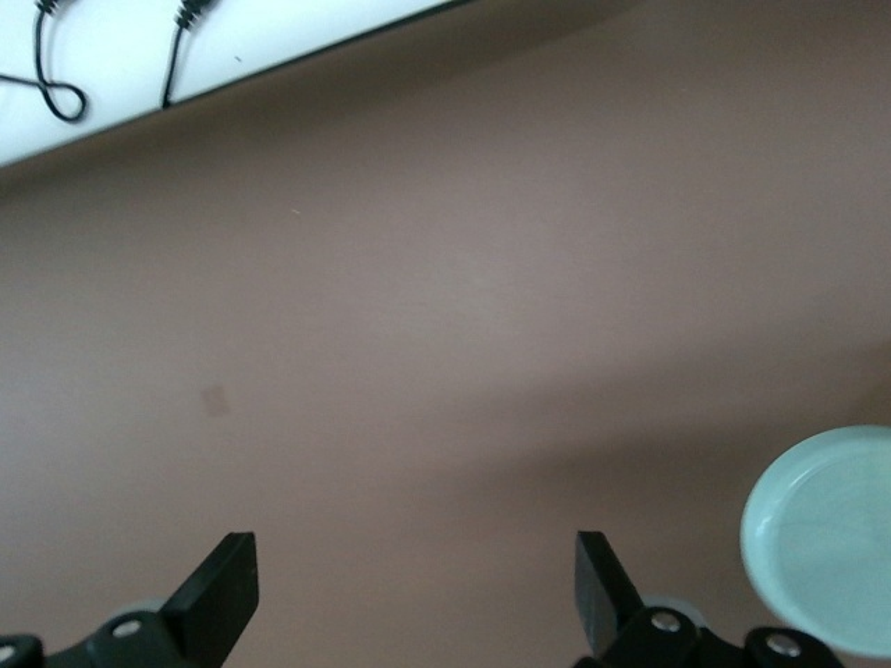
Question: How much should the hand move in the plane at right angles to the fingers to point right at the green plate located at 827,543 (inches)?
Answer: right 11.9 and down 4.6

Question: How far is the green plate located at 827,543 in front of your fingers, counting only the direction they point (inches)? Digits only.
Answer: 9.4

